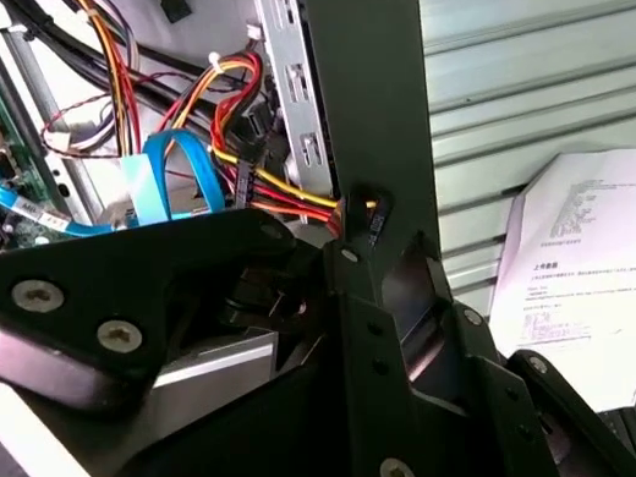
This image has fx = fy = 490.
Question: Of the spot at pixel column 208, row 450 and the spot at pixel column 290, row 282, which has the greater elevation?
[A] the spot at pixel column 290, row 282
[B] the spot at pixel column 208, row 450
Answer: [B] the spot at pixel column 208, row 450

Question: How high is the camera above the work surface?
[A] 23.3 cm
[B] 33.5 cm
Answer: [B] 33.5 cm

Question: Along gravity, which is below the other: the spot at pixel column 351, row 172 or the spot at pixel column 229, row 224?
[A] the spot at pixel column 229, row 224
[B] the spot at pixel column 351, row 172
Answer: [B] the spot at pixel column 351, row 172

